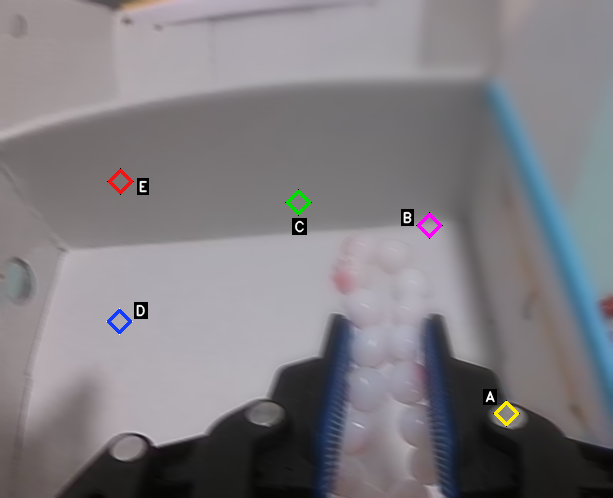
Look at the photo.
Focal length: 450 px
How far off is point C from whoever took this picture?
29.7 cm
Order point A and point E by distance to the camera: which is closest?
point A
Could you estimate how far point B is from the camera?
30.7 cm
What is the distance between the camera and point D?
29.9 cm
